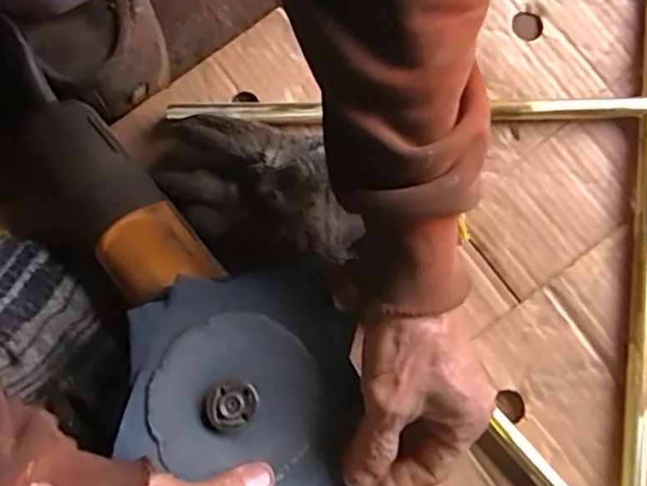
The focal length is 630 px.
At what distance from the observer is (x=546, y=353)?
0.45 metres

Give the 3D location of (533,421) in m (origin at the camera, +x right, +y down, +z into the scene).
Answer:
(0.153, 0.127, 0.448)

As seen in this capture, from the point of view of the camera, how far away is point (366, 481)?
1.203 feet

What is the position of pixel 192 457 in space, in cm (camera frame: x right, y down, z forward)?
(-7.0, 12.0, 38.9)

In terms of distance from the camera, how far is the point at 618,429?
17.15 inches

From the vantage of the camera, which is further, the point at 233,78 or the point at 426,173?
the point at 233,78

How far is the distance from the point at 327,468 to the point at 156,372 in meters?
0.12

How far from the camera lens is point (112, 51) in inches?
19.49

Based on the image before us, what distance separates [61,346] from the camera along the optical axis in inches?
18.06

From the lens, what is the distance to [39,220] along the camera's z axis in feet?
1.60

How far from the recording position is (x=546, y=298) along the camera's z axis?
0.46 m

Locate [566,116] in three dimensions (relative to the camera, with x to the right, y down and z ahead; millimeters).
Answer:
(192, -99, 465)

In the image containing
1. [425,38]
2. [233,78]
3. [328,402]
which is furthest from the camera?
[233,78]

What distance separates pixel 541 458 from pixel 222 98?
1.163 feet

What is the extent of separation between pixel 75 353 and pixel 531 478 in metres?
0.32

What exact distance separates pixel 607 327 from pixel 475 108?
0.730ft

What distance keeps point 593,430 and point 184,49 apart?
1.462 ft

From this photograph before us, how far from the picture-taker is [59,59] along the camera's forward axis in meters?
0.50

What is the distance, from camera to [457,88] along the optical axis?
0.31 meters

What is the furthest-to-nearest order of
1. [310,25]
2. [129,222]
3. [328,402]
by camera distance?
[129,222]
[328,402]
[310,25]

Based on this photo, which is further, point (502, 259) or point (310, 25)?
point (502, 259)

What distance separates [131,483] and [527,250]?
299 millimetres

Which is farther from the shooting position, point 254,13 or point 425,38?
point 254,13
